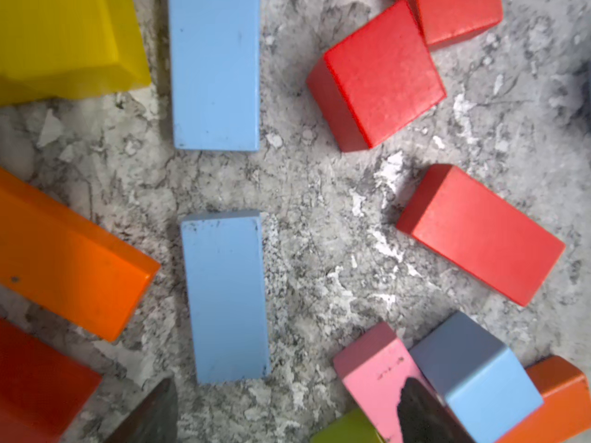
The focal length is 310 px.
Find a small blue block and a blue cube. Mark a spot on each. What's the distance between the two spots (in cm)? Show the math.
Small blue block: pixel (223, 236), depth ~ 10.6 cm
Blue cube: pixel (469, 365), depth ~ 11.4 cm
Gap across the image ~ 9.9 cm
Depth gap = 11.4 - 10.6 = 0.8 cm
Total distance = sqrt(gap across the image**2 + depth gap**2) = sqrt(9.9**2 + 0.8**2) = 9.9 cm
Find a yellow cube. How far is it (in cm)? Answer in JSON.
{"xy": [8, 24], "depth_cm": 7.7}
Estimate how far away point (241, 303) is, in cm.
11.1
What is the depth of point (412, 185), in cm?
12.6
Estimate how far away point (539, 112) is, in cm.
12.6
